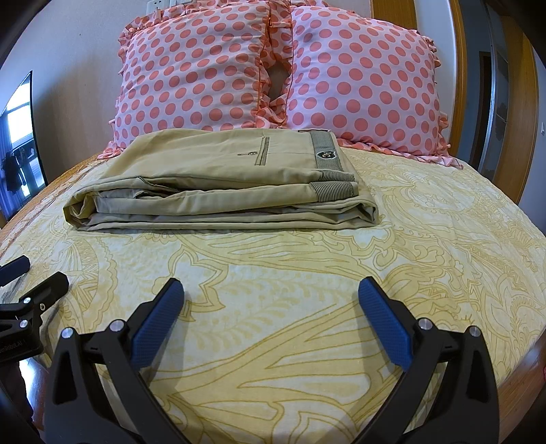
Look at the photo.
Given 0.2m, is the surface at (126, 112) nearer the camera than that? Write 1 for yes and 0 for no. 0
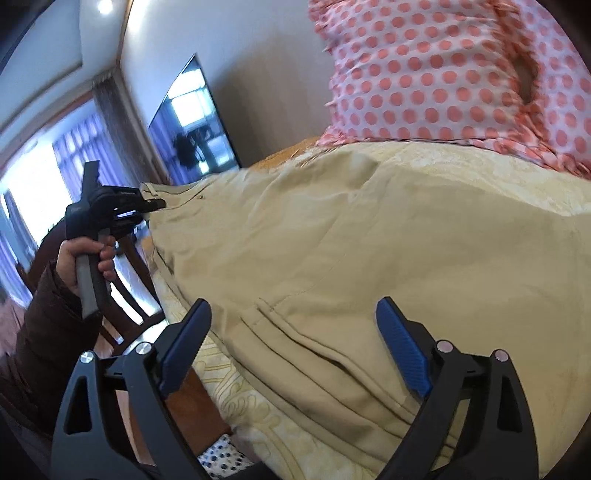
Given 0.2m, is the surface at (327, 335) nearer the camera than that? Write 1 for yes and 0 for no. 1
